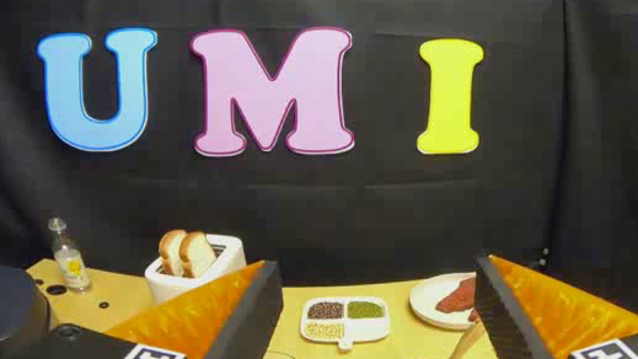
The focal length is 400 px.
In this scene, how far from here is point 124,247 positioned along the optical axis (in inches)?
34.61

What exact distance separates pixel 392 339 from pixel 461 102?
25.09 inches

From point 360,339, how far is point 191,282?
11.40 inches

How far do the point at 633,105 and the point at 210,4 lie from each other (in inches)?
40.83

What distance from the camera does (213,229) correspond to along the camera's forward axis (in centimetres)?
89.4

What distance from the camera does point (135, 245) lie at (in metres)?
0.881

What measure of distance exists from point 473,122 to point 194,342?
941 mm

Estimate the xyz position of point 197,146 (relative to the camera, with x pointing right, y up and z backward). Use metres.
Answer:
(-0.267, 0.070, -0.839)

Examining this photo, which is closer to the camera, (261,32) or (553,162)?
(261,32)

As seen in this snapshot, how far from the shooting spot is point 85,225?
85.2cm

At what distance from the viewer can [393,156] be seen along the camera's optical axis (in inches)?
35.71

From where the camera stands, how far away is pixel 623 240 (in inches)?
30.57

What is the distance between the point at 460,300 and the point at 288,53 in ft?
2.214

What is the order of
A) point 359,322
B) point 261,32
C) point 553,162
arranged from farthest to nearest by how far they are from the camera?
1. point 553,162
2. point 261,32
3. point 359,322

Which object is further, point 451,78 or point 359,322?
point 451,78

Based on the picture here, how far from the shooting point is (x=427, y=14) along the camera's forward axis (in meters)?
0.842

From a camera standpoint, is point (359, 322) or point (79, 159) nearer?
point (359, 322)

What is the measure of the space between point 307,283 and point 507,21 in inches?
36.00

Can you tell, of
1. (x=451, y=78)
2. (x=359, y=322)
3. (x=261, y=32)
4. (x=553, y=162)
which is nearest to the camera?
(x=359, y=322)

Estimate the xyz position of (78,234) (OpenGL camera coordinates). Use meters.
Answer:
(-0.602, -0.193, -0.853)

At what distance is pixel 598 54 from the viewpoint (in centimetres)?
79.1

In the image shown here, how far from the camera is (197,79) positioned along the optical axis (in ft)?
2.645

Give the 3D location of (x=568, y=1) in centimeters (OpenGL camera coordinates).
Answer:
(70.1, 53.7, -84.2)
